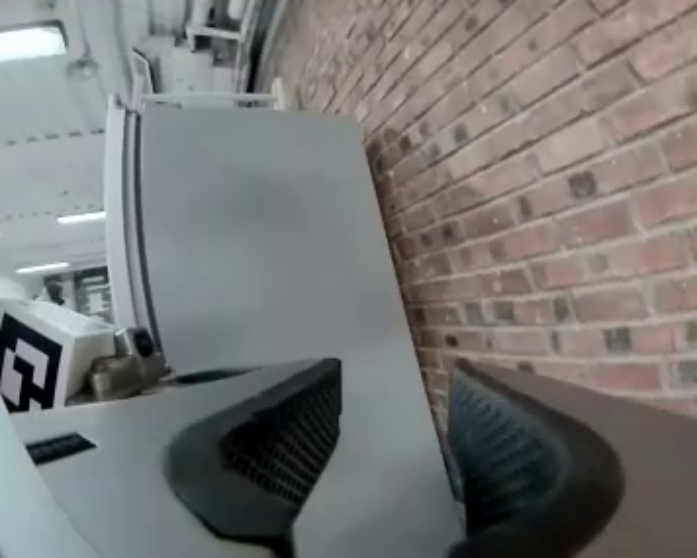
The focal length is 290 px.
Please tell me the depth of the surface at 212,290 as seen from the camera.
[1] 766 mm [2] 531 mm [3] 368 mm
[2]
From the camera's point of view, which is nearer: the surface at 492,38 or the surface at 228,404?
[1] the surface at 228,404 [2] the surface at 492,38
[1]
Calculate the distance from the surface at 513,63 to the surface at 353,81.
[1] 406 mm [2] 573 mm [3] 288 mm
[2]
How much distance separates the camera from the surface at 402,208?
[1] 1292 mm [2] 735 mm [3] 2271 mm [4] 418 mm
[2]
Check whether the distance from the camera to the surface at 392,457 is below 1000 mm.
[1] No [2] Yes
[2]
Which of these is closer to the viewer: the surface at 353,81 or the surface at 513,63?
[1] the surface at 513,63 [2] the surface at 353,81
[1]
